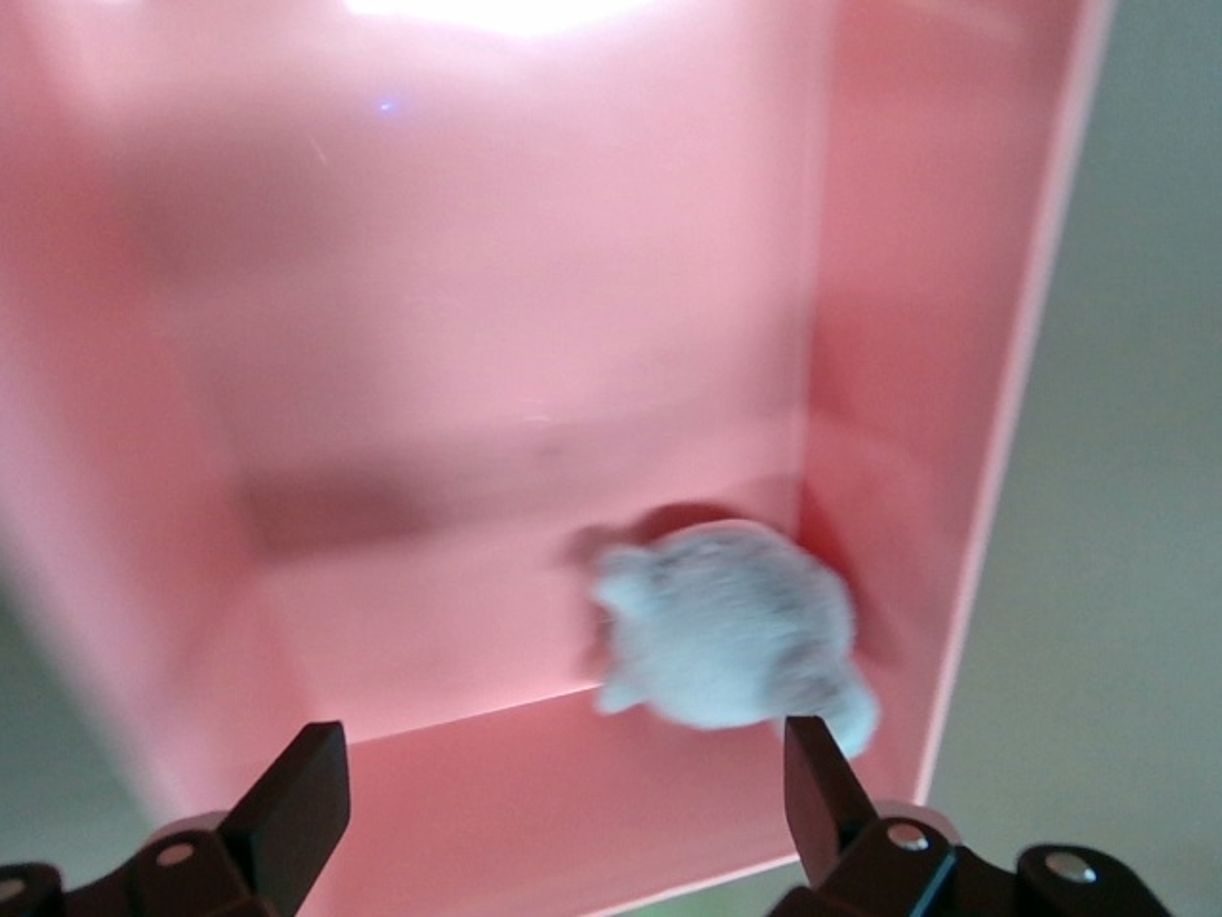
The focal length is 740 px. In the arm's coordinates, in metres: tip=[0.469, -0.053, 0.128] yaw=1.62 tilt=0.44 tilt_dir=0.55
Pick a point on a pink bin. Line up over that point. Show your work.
Pink bin: pixel (392, 297)
Spot straight below the gripper: (504, 456)
Offset right in the picture ≈ -0.032 m
Offset up in the picture ≈ 0.064 m
Picture right, in the arm's axes = (cos(yaw), sin(yaw)) = (cos(1.62), sin(1.62)) = (-0.049, 0.999)
Picture up, in the arm's axes = (-sin(yaw), cos(yaw)) = (-0.999, -0.049)
Move = offset right × picture right + offset up × picture up = -0.032 × (-0.049, 0.999) + 0.064 × (-0.999, -0.049) = (-0.062, -0.035) m
Goal = tip + move = (0.469, -0.053) + (-0.062, -0.035) = (0.407, -0.088) m
Distance to move = √((-0.062)² + (-0.035)²) = 0.071 m
Already lined up (within 0.02 m)? 0.071 ≥ 0.02, so no
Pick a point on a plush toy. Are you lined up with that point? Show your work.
Plush toy: pixel (732, 625)
Spot straight below the gripper: (504, 456)
Offset right in the picture ≈ 0.070 m
Offset up in the picture ≈ -0.045 m
Picture right, in the arm's axes = (cos(yaw), sin(yaw)) = (cos(1.62), sin(1.62)) = (-0.049, 0.999)
Picture up, in the arm's axes = (-sin(yaw), cos(yaw)) = (-0.999, -0.049)
Move = offset right × picture right + offset up × picture up = 0.070 × (-0.049, 0.999) + (-0.045) × (-0.999, -0.049) = (0.042, 0.072) m
Goal = tip + move = (0.469, -0.053) + (0.042, 0.072) = (0.511, 0.019) m
Distance to move = √(0.042² + 0.072²) = 0.083 m
Lined up (within 0.02 m)? 0.083 ≥ 0.02, so no
